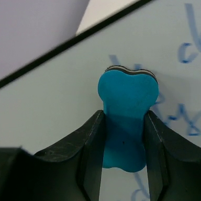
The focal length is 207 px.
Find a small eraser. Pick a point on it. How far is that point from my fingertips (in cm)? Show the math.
Where the fingertips would meet: at (120, 111), depth ≈ 14.9 cm
Small eraser: at (127, 94), depth ≈ 13.4 cm
Forward = object depth − fingertip depth = 13.4 − 14.9 = -1.5 cm
Right of the fingertips ≈ 0.4 cm
Down from the fingertips ≈ -1.3 cm
Total distance = √(forward² + right² + down²) = √((-1.5)² + 0.4² + (-1.3)²) = 2.0 cm
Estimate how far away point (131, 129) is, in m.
0.14
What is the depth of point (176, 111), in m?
0.15
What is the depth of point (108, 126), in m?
0.14
